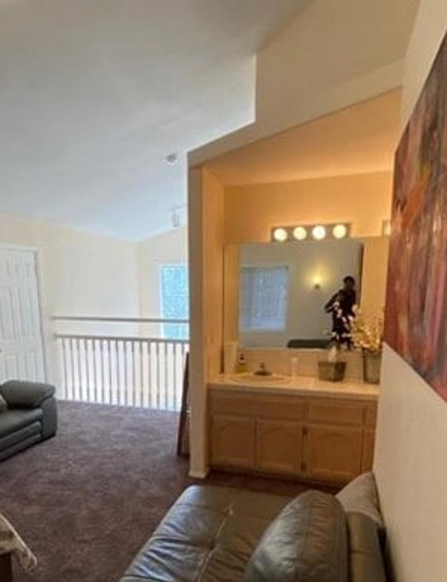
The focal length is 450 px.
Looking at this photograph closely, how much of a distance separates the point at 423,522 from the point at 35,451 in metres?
3.73

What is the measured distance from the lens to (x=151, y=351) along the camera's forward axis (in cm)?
551

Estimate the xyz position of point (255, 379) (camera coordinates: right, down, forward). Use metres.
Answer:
(0.24, 0.72, 3.51)

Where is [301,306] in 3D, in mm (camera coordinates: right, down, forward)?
(612, 157, 3729)

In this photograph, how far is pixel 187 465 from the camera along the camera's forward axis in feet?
12.0

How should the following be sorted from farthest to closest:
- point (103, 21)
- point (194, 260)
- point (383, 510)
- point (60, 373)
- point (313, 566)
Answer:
point (60, 373) → point (194, 260) → point (103, 21) → point (383, 510) → point (313, 566)

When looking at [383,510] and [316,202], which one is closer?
[383,510]

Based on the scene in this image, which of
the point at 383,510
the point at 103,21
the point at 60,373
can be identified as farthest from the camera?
the point at 60,373

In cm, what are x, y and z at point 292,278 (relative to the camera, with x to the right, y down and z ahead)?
(54, -6, 375)

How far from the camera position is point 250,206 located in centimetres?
391

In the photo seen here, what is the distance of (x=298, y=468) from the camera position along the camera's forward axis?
324 centimetres

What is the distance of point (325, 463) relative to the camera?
318 cm

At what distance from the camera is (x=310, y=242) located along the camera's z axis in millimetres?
3718

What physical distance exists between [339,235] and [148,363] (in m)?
2.94

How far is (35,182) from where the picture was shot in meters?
4.78

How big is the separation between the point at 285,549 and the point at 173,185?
18.1 ft

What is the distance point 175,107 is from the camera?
13.4 ft

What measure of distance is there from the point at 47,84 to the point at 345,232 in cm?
236

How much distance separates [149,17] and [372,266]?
86.1 inches

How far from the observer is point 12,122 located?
358cm

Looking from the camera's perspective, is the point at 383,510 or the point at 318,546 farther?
the point at 383,510

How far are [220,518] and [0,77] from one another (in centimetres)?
298

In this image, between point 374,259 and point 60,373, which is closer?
point 374,259
